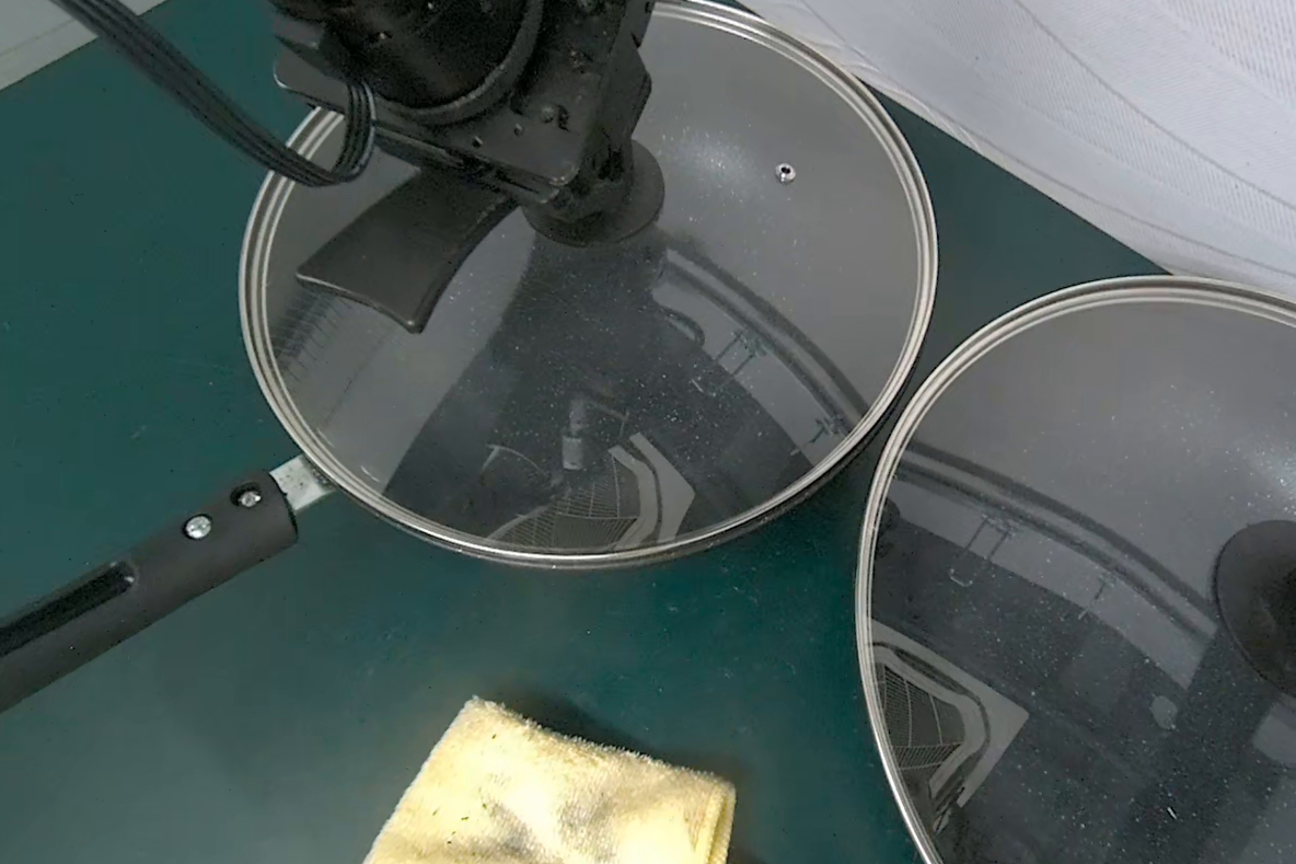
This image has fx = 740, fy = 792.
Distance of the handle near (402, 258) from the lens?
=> 9.2 inches
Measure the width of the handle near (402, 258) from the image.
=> 2.0 inches
